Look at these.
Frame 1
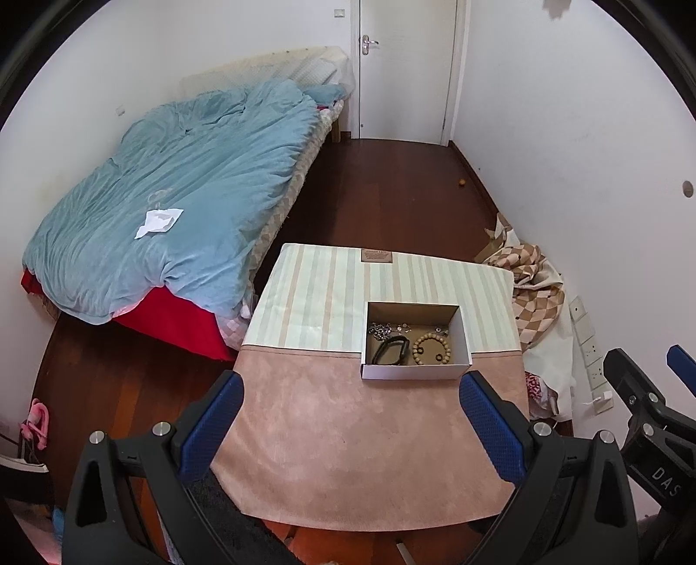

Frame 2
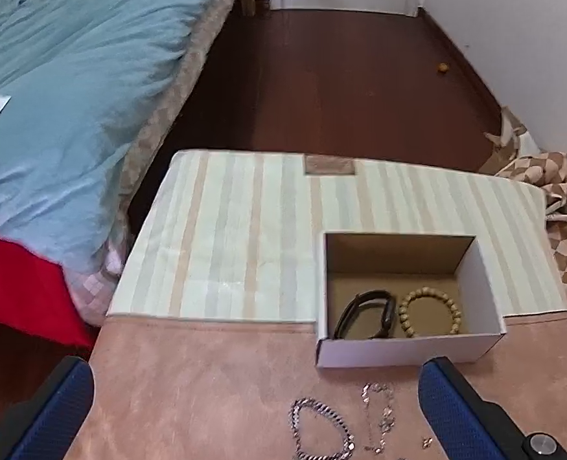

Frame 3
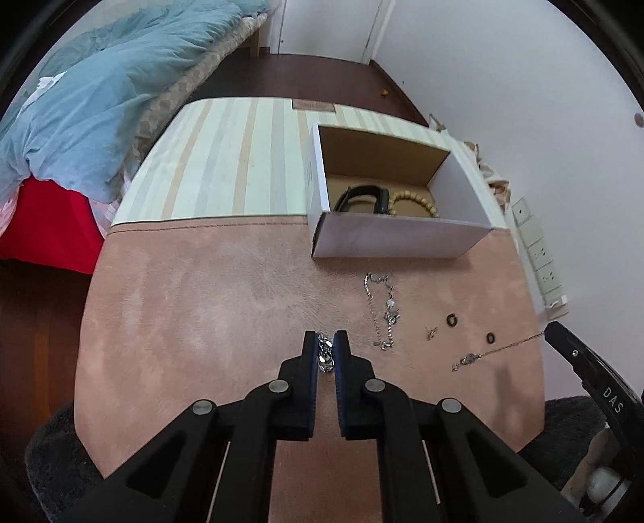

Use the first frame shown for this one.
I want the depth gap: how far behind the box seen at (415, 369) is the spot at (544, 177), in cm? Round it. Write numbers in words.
forty-nine centimetres

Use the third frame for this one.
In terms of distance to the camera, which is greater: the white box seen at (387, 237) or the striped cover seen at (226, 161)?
the striped cover

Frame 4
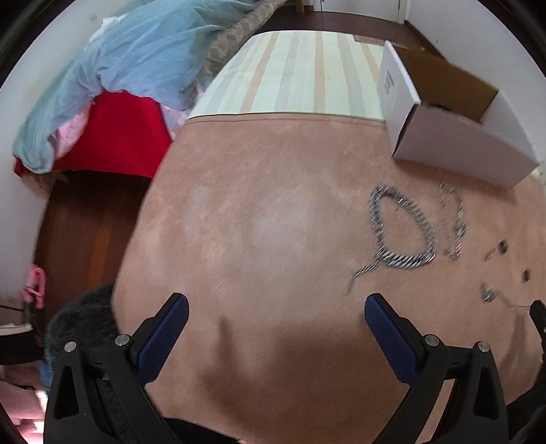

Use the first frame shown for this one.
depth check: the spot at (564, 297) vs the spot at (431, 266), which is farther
the spot at (564, 297)

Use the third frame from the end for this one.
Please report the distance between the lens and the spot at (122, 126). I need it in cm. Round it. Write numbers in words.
fifty-two centimetres

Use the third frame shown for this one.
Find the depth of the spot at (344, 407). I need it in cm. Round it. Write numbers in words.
seven centimetres

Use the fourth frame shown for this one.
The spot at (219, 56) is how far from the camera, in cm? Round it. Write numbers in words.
thirty-six centimetres

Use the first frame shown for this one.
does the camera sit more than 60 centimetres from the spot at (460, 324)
no

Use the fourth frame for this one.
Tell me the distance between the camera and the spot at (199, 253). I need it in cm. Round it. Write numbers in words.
seventeen centimetres

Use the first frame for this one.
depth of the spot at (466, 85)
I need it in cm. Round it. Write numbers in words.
one hundred fifty-five centimetres

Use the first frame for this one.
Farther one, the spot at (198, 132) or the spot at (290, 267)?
the spot at (198, 132)

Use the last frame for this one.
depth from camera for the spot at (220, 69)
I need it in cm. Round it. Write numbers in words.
thirty-eight centimetres

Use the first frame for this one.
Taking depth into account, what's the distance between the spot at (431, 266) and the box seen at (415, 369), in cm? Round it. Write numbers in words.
thirty centimetres

